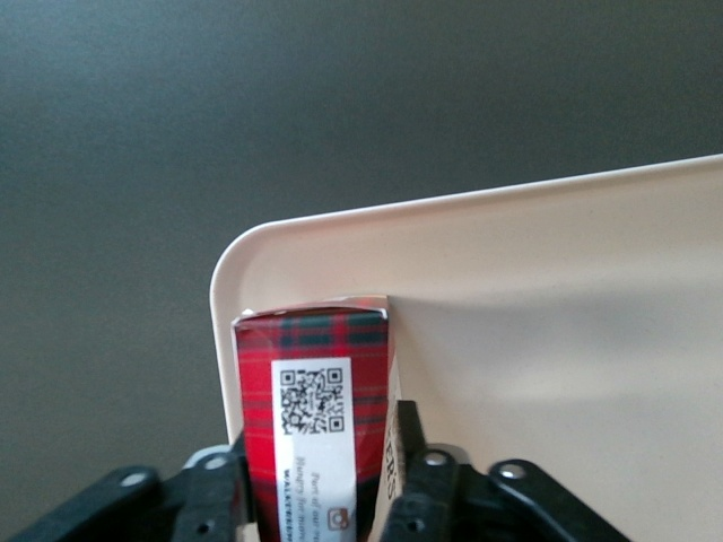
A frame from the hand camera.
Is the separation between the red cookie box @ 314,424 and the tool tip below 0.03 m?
Nope.
